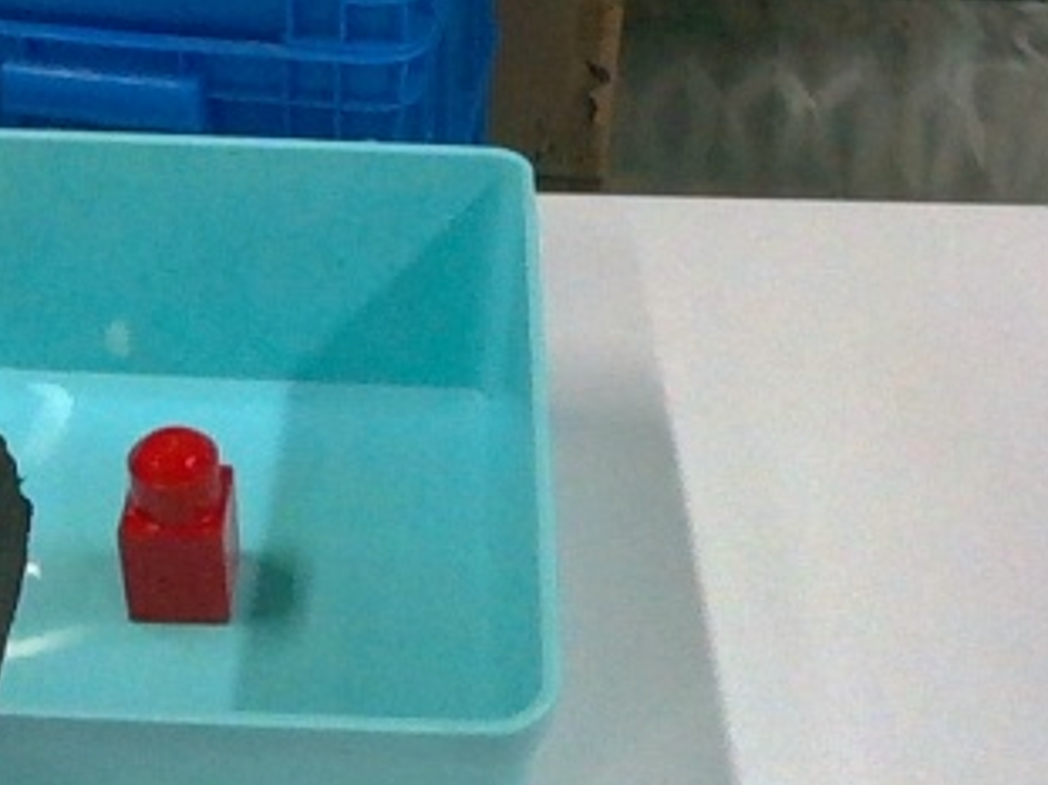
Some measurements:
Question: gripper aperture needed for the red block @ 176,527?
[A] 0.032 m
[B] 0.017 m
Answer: A

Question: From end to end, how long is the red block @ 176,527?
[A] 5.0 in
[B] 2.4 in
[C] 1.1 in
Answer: B

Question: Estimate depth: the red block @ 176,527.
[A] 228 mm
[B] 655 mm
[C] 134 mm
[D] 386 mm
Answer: D

